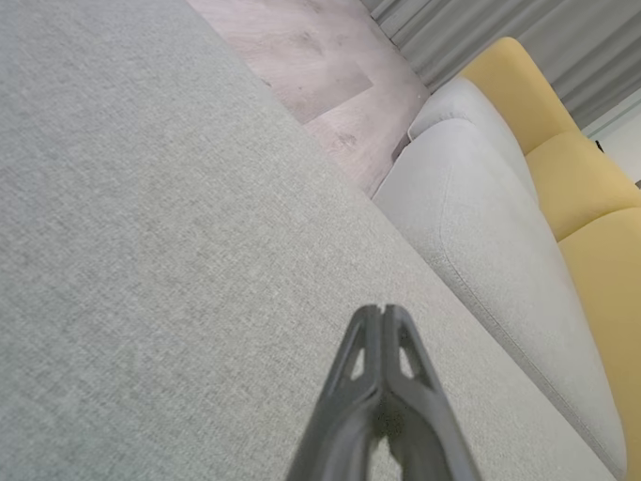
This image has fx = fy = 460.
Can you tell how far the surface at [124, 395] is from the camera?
The camera is 5.7 in from the surface at [124, 395].
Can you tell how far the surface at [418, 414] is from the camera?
The camera is 2.7 in from the surface at [418, 414].
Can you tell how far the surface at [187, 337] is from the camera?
The camera is 6.8 in from the surface at [187, 337].
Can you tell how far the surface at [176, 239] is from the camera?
The camera is 7.9 in from the surface at [176, 239].
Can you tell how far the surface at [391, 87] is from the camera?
The camera is 100.5 in from the surface at [391, 87].
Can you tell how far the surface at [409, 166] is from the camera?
The camera is 43.4 in from the surface at [409, 166].
